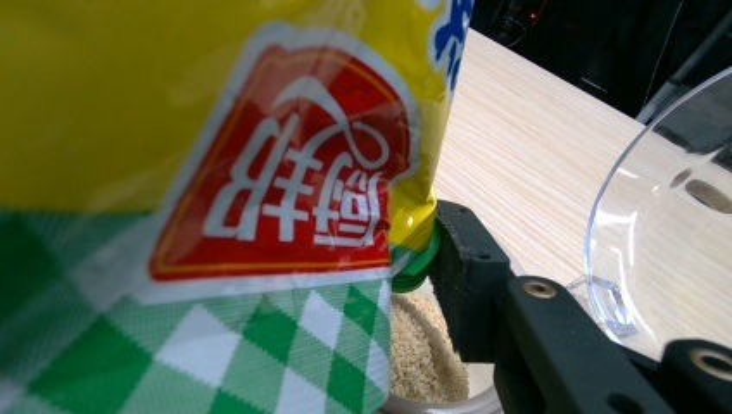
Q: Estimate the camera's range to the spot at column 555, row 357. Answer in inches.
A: Roughly 2 inches
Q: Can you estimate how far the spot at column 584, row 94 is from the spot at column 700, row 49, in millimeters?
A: Roughly 1181 millimeters
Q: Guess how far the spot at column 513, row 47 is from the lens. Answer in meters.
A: Roughly 1.89 meters
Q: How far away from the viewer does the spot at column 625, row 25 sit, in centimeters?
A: Roughly 158 centimeters
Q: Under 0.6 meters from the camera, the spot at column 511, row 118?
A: Yes
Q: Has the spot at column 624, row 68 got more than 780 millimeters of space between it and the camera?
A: Yes
